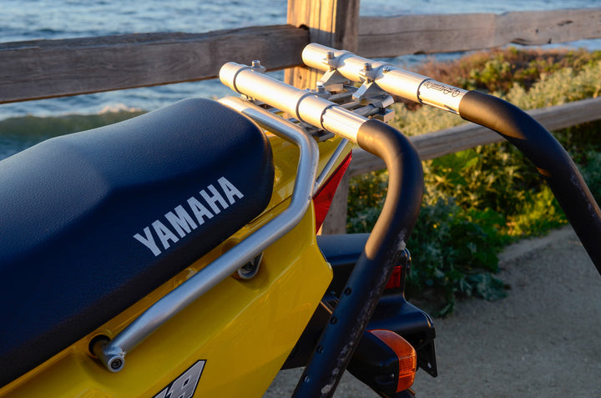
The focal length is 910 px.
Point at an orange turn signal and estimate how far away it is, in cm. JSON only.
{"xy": [401, 355], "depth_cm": 138.1}
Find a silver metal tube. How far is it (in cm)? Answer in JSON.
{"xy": [230, 256], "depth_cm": 114.8}
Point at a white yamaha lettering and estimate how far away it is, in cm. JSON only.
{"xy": [189, 216], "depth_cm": 115.8}
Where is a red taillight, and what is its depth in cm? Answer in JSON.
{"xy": [328, 193], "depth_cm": 142.2}
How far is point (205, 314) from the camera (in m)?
1.19
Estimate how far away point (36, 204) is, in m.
1.14
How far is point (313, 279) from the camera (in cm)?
126.7
